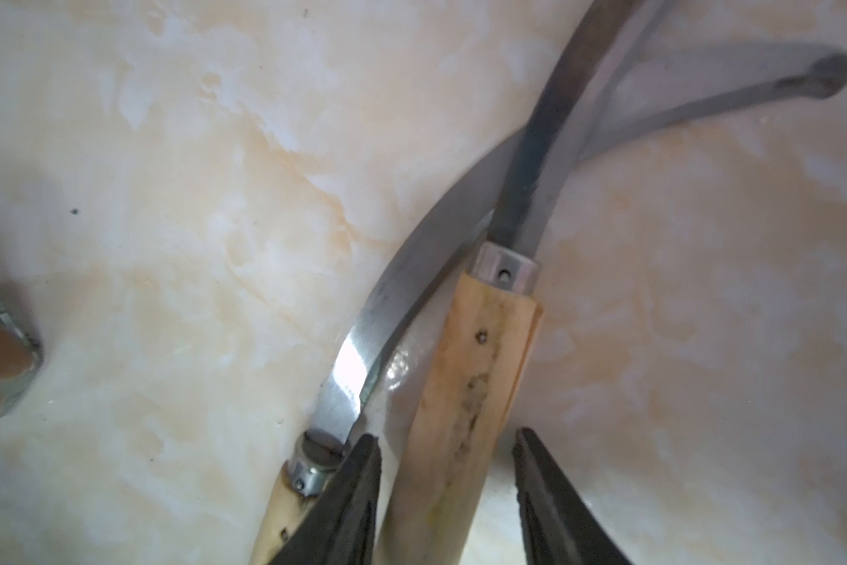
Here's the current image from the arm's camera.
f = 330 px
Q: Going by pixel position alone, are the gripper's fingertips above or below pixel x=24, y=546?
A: above
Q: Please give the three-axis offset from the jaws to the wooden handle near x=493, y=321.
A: 1.0 centimetres to the right, then 4.4 centimetres up, then 0.0 centimetres back
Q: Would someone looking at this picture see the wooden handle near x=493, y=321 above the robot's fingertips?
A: yes
